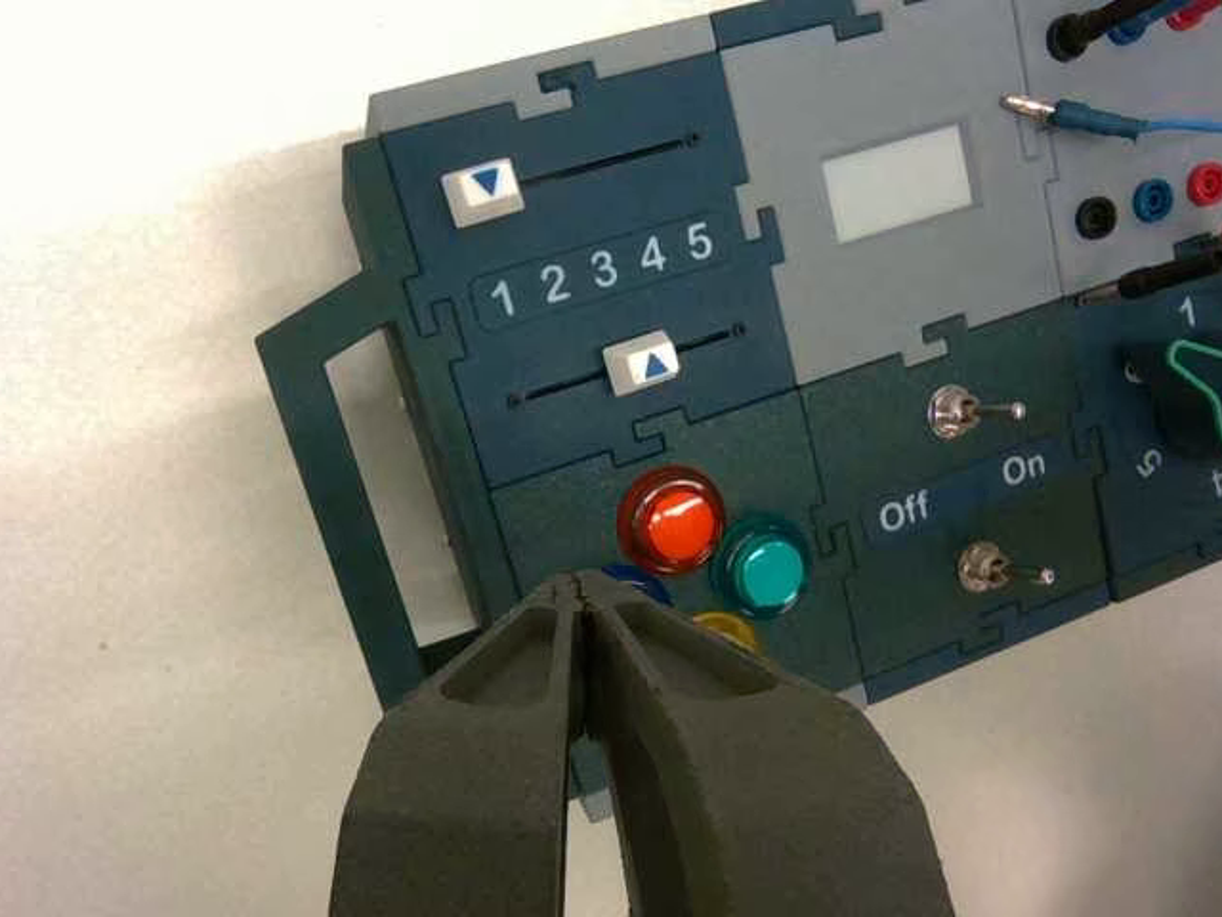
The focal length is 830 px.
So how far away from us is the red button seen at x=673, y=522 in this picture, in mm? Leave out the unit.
236
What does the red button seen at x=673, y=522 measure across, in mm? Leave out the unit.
32
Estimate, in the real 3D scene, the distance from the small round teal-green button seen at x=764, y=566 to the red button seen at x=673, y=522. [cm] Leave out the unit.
3.2
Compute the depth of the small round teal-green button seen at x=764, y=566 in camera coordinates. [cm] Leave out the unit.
24.3
